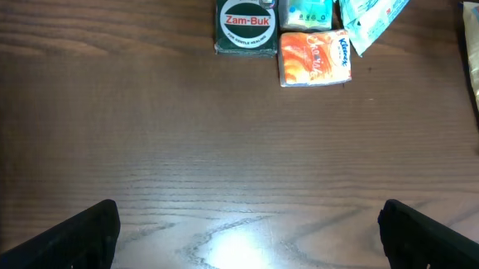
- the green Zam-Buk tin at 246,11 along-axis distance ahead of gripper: 22.0 cm
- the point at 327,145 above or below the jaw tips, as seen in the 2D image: above
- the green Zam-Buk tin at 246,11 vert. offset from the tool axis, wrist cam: 5.2 cm up
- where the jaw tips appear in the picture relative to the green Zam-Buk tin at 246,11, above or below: below
